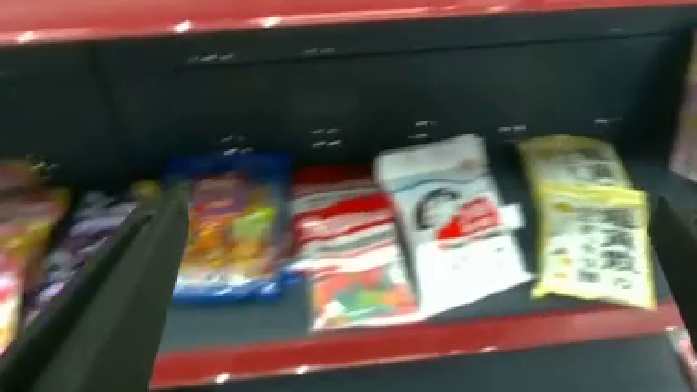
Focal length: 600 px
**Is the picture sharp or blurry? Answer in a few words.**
Blurry, out of focus

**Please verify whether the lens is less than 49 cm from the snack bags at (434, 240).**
no

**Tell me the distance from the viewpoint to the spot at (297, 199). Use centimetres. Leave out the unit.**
80.3

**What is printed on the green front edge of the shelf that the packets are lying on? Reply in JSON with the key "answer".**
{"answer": "The front edge of the shelf is red, not green, and no printing can be made out on it."}

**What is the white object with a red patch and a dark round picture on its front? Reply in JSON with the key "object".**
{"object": "a snack packet"}

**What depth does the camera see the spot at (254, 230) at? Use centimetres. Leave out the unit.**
73.9

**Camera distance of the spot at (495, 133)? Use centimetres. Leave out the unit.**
86.3

